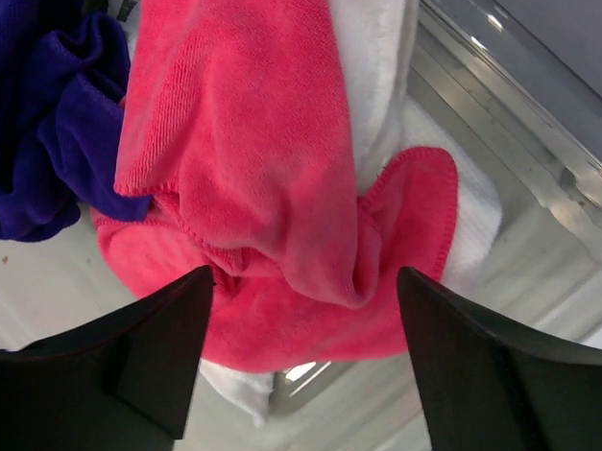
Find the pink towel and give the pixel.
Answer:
[273, 186]

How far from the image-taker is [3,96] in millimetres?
193

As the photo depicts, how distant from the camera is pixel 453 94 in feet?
0.773

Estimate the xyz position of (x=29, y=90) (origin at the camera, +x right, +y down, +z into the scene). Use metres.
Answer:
(-0.142, -0.070, 0.198)

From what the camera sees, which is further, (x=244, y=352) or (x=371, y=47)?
(x=244, y=352)

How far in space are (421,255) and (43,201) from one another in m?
0.226

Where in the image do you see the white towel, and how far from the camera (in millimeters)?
(377, 52), 159 millimeters

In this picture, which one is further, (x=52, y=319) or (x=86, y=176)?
(x=52, y=319)

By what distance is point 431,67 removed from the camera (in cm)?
23.7

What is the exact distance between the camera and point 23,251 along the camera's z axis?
33.0 centimetres

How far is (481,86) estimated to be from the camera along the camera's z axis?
232 millimetres

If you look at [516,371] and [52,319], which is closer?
[516,371]

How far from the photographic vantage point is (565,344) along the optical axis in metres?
0.074

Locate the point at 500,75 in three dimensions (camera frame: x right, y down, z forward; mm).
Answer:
(122, -92, 228)

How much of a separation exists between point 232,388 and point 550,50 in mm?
290

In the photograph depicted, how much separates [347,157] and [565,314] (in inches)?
7.52

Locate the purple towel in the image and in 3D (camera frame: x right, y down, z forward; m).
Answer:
(51, 120), at (-0.136, -0.057, 0.207)

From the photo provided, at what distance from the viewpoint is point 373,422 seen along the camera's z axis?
0.894 ft

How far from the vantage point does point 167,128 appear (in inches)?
6.66

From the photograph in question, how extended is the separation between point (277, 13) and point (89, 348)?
139 mm
